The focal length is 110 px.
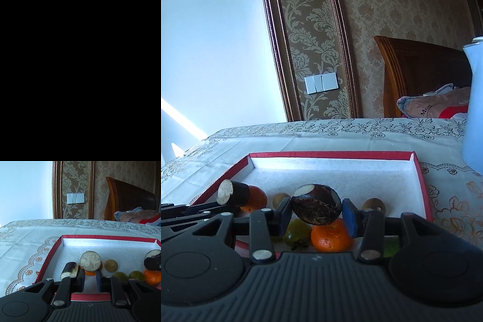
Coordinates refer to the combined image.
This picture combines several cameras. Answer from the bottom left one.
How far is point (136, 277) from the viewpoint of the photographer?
16.8 cm

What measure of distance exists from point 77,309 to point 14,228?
1.856 ft

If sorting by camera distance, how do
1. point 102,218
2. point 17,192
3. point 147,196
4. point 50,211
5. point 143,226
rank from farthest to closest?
point 147,196 > point 102,218 > point 50,211 > point 17,192 > point 143,226

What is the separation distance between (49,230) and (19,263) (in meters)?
0.225

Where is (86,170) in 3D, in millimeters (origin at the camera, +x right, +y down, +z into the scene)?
(42, -663, 835)

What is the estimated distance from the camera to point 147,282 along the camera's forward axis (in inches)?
6.57

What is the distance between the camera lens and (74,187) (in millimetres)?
842

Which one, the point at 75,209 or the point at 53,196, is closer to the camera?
the point at 53,196

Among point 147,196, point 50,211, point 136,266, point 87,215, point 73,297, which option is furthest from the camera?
point 147,196

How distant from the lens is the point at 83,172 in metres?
0.825

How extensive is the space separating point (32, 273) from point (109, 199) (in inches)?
44.90

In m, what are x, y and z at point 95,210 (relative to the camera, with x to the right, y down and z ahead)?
(0.164, -0.349, 1.142)

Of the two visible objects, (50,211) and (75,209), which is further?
(75,209)

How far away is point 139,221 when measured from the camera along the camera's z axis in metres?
0.931

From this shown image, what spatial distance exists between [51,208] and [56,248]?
643mm

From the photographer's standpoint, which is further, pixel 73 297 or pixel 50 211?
pixel 50 211

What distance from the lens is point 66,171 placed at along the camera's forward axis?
0.738 m

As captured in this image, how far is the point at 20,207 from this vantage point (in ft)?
2.330

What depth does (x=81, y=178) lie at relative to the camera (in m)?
0.842

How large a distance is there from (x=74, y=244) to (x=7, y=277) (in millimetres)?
212

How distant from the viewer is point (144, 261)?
0.158 m

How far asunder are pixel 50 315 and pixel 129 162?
1851 millimetres

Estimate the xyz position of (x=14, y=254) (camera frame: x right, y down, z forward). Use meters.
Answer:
(-0.206, 0.036, 0.287)
